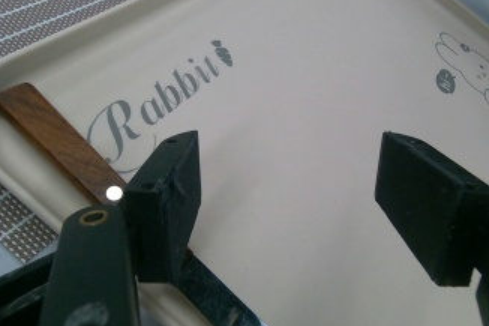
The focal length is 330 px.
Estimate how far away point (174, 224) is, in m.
0.077
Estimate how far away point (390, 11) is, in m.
0.291
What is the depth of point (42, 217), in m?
0.111
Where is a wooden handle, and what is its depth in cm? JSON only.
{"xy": [18, 102], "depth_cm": 12.8}
